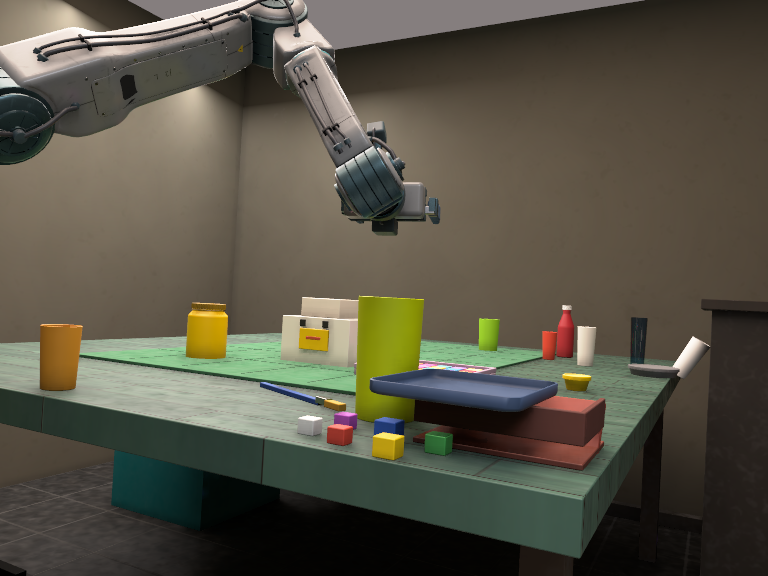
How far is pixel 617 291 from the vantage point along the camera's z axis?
2978 millimetres

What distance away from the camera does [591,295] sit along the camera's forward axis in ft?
9.947

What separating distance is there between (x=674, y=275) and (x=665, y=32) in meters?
1.130

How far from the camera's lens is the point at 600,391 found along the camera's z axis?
147.1cm

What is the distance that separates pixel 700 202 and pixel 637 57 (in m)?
0.754

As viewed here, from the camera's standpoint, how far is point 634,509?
2.817 metres

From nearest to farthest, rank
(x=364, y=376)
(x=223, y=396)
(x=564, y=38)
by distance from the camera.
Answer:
(x=364, y=376)
(x=223, y=396)
(x=564, y=38)

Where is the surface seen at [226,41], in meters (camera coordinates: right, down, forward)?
(-0.224, -0.350, 0.896)

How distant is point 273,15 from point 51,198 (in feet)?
8.064

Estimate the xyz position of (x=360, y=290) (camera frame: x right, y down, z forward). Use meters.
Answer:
(-0.135, 0.014, 3.627)

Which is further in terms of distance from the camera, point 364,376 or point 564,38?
point 564,38

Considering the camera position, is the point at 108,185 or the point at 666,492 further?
the point at 108,185

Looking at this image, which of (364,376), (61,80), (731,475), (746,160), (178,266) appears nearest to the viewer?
(61,80)

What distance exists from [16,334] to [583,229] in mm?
2668

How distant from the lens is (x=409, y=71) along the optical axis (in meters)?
3.537

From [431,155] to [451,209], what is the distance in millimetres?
328

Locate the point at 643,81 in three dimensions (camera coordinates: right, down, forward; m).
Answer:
(1.218, -0.969, 2.962)

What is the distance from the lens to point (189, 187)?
370.4cm

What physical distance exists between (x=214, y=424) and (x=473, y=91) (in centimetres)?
285.5

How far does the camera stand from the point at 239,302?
13.248 feet

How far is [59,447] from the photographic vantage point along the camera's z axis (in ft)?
9.945

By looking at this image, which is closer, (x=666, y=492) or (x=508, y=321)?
(x=666, y=492)

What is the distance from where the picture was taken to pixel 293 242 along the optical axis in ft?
12.665
